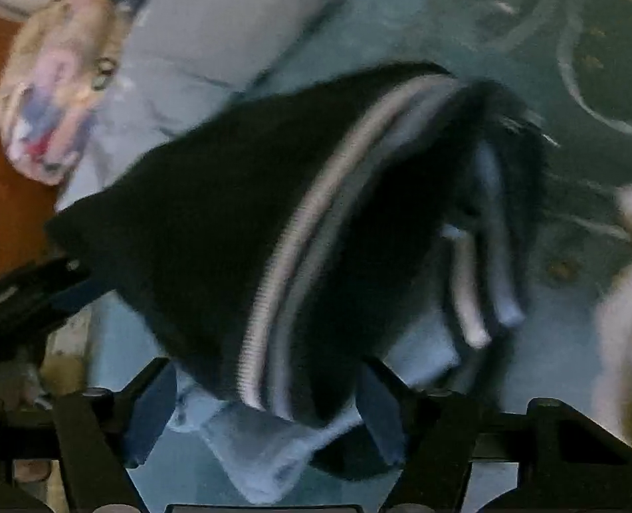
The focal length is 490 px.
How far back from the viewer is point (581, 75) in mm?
196

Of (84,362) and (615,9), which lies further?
(84,362)

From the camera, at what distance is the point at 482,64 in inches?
9.76

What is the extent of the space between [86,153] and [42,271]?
1.461 ft

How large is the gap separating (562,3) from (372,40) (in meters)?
0.155

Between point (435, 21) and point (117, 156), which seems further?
point (117, 156)

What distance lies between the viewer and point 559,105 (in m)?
0.204

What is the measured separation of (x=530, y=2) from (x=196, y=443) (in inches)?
14.55

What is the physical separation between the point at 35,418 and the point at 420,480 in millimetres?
68

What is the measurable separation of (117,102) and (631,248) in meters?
0.597

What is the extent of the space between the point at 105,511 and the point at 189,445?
32.9 cm

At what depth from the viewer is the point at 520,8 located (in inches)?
9.23

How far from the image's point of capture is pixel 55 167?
1134 millimetres

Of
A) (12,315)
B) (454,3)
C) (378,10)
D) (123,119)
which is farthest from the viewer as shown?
(123,119)

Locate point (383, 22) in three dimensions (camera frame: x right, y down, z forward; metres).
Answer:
(0.052, -0.169, 0.333)

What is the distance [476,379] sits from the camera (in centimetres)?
19.3

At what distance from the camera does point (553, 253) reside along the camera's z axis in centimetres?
18.7

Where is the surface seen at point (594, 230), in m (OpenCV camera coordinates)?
(0.111, -0.010, 0.176)

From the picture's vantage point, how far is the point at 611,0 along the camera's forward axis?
18.8cm

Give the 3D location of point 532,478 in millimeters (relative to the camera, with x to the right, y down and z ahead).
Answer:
(33, 33, 64)

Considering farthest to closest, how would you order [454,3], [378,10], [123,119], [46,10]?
[46,10]
[123,119]
[378,10]
[454,3]

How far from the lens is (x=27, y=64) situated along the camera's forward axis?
969mm

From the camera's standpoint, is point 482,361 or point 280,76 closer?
point 482,361
